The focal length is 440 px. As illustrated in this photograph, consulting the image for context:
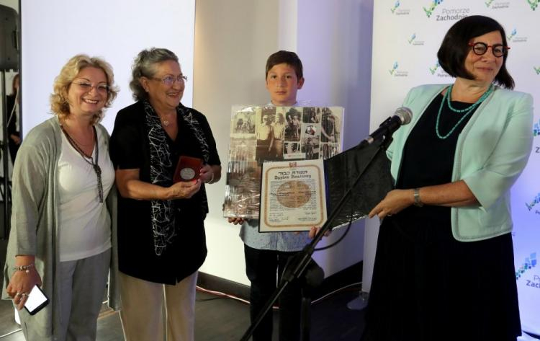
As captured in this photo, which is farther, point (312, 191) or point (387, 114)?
point (387, 114)

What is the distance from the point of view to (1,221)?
4.62m

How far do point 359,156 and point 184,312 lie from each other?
3.85 feet

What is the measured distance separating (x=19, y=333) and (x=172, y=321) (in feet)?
4.96

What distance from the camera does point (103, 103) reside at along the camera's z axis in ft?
6.19

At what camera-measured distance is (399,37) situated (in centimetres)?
304

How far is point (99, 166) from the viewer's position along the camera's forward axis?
73.4 inches

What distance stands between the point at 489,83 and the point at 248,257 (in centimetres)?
136

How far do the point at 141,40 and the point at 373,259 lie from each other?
2.34 metres

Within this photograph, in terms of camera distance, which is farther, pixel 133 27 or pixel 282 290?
pixel 133 27

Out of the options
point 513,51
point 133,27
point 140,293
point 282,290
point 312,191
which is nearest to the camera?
point 282,290

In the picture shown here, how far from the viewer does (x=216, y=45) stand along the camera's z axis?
3412 mm

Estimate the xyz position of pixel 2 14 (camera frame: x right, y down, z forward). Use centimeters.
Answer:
(-244, -142, 402)

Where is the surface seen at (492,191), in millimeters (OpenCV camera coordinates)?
(805, 76, 1597)

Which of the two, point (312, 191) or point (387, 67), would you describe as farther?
point (387, 67)

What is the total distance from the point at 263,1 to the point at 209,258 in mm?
2035

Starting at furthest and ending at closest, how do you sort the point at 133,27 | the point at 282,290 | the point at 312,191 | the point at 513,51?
the point at 133,27
the point at 513,51
the point at 312,191
the point at 282,290

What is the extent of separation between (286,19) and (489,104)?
180 centimetres

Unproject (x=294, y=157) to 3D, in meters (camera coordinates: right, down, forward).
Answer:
(0.11, -0.06, 2.01)

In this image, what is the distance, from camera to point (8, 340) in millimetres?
2842

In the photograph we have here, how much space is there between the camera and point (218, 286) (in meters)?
3.57

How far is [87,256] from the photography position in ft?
6.11

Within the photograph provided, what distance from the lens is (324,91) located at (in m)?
3.38
